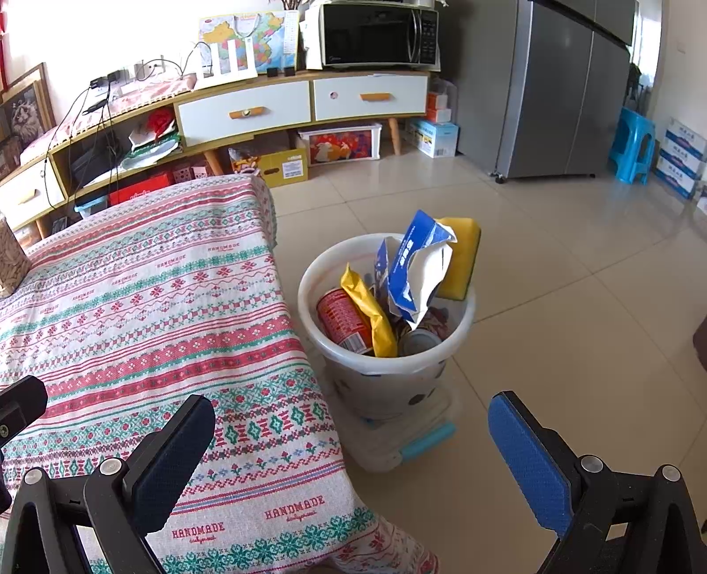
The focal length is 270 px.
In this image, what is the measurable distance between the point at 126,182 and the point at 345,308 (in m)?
1.285

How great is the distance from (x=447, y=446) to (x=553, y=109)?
4.795ft

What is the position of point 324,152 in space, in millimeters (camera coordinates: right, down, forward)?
(-128, -615, 1234)

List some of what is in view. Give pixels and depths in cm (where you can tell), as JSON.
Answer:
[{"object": "white bin", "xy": [389, 371], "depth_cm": 26.3}, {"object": "yellow wrapper", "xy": [369, 313], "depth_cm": 30.3}, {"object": "microwave", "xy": [376, 35]}, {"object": "clear lidded box", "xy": [397, 441]}, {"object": "red can", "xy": [342, 319], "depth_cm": 32.0}, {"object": "grey fridge", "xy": [561, 88], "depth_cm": 91.6}]

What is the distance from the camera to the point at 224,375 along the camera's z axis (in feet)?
0.793

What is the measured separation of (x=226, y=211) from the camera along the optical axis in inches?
16.41

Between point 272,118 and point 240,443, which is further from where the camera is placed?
point 272,118

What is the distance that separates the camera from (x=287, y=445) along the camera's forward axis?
0.642 ft

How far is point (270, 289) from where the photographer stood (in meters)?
0.324

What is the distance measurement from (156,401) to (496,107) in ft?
4.570

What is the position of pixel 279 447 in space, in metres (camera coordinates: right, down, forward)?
(-0.055, 0.116, 0.194)

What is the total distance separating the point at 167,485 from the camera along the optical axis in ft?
0.178

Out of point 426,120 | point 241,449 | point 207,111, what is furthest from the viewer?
point 426,120

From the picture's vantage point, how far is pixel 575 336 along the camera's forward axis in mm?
663

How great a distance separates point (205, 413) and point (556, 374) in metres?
0.758

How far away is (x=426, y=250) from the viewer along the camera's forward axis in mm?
273

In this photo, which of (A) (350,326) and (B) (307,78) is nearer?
(A) (350,326)

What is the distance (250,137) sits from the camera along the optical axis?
1047 mm
